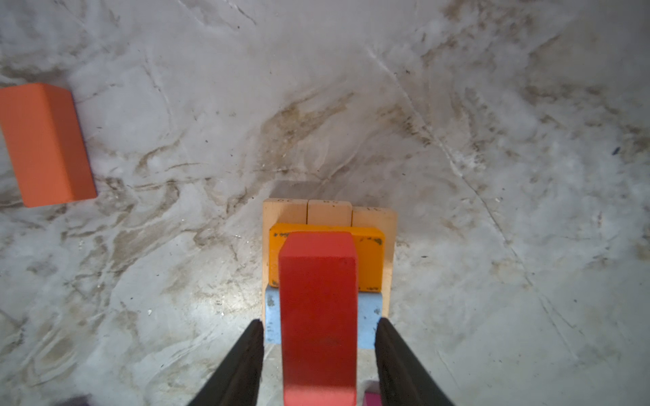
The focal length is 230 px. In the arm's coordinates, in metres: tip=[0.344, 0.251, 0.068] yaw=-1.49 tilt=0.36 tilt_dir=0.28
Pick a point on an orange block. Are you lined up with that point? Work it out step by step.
Orange block: pixel (57, 138)
Where the gripper would land: (317, 331)
Offset right in the picture ≈ -0.144 m
Offset up in the picture ≈ 0.079 m
Picture right, in the arm's axes = (cos(yaw), sin(yaw)) = (cos(-1.49), sin(-1.49)) = (0.081, -0.997)
Picture up, in the arm's axes = (-sin(yaw), cos(yaw)) = (0.997, 0.081)
Move = offset right × picture right + offset up × picture up = -0.144 × (0.081, -0.997) + 0.079 × (0.997, 0.081) = (0.067, 0.150) m
Goal = tip + move = (0.344, 0.251) + (0.067, 0.150) = (0.411, 0.401) m
Distance to move = √(0.067² + 0.150²) = 0.164 m
Lined up (within 0.02 m)? 0.164 ≥ 0.02, so no
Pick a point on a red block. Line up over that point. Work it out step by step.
Red block: pixel (317, 258)
Where the gripper would land: (317, 331)
Offset right in the picture ≈ 0.001 m
Offset up in the picture ≈ 0.033 m
Picture right, in the arm's axes = (cos(yaw), sin(yaw)) = (cos(-1.49), sin(-1.49)) = (0.081, -0.997)
Picture up, in the arm's axes = (-sin(yaw), cos(yaw)) = (0.997, 0.081)
Move = offset right × picture right + offset up × picture up = 0.001 × (0.081, -0.997) + 0.033 × (0.997, 0.081) = (0.033, 0.002) m
Goal = tip + move = (0.344, 0.251) + (0.033, 0.002) = (0.377, 0.253) m
Distance to move = √(0.033² + 0.002²) = 0.033 m
Lined up before moving (within 0.02 m)? 0.033 ≥ 0.02, so no
